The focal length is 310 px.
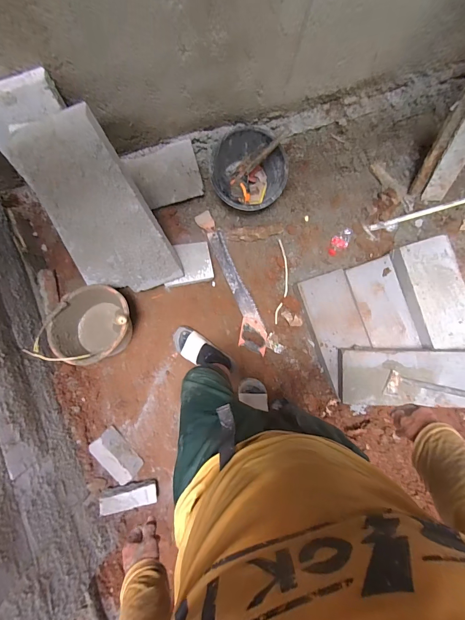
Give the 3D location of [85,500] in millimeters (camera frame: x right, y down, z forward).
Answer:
(-544, 705, 1150)

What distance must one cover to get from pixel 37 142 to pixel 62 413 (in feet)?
3.04

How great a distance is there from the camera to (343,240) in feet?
4.40

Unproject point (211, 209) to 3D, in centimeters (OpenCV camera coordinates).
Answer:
(-8.9, -41.9, 128.9)

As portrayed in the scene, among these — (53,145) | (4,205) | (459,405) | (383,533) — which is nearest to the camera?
(383,533)

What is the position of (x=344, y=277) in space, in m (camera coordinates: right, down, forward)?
(0.446, -0.130, 1.234)

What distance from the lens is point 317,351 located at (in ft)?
4.09

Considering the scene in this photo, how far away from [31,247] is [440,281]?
5.359 ft

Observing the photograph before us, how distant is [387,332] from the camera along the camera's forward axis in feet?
4.01

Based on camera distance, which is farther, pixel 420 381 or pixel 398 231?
pixel 398 231

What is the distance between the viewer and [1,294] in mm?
1045

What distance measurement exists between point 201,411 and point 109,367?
708 mm

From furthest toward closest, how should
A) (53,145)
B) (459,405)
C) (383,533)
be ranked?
1. (459,405)
2. (53,145)
3. (383,533)

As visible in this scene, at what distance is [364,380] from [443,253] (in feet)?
1.84

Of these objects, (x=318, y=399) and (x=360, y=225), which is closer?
(x=318, y=399)

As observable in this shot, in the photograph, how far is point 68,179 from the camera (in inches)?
30.00

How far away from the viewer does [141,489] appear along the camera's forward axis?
1.16 meters

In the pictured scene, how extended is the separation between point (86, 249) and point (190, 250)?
37.0 centimetres

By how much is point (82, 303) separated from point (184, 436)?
752 mm

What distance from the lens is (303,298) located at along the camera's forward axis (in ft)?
3.96

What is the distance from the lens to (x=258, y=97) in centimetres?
110.0

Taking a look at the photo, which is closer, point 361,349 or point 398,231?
point 361,349

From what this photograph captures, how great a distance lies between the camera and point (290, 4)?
2.641 ft
